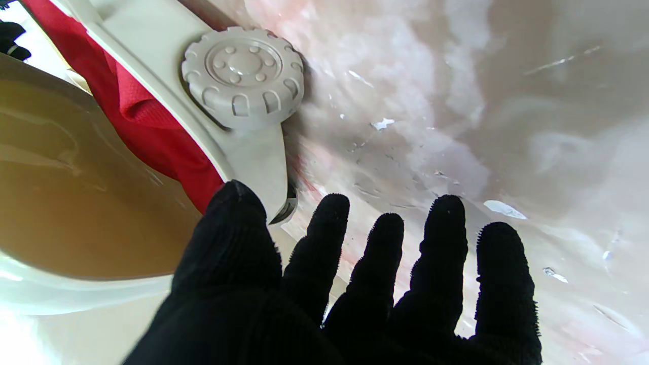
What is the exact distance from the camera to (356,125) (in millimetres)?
156

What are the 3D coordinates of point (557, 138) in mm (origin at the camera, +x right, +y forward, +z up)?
(78, 93, 16)

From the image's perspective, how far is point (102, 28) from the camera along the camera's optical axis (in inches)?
4.91

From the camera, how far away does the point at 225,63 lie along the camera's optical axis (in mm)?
133

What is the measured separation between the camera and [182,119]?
0.122 meters

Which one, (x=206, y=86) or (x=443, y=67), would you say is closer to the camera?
(x=443, y=67)

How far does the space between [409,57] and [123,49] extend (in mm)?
124

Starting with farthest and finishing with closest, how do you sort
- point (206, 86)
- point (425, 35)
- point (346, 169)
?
point (346, 169) → point (206, 86) → point (425, 35)

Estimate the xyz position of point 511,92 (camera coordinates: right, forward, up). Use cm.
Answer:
(6.1, 9.3, 3.2)

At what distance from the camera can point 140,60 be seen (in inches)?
4.82

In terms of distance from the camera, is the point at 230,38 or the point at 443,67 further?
the point at 230,38

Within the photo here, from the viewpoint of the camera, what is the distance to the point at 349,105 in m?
0.148

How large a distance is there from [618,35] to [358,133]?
0.108m

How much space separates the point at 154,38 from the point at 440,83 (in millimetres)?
132

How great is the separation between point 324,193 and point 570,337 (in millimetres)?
186

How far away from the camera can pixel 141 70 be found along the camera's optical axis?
12.0 cm

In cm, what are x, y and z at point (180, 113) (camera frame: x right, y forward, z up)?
(-6.5, 12.1, 3.2)

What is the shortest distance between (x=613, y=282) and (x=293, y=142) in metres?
0.196

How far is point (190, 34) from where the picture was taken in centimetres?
13.9

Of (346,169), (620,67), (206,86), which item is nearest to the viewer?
(620,67)

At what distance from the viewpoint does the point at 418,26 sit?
3.86 inches

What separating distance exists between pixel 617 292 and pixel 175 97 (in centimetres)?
21.1

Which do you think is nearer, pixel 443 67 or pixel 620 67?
pixel 620 67
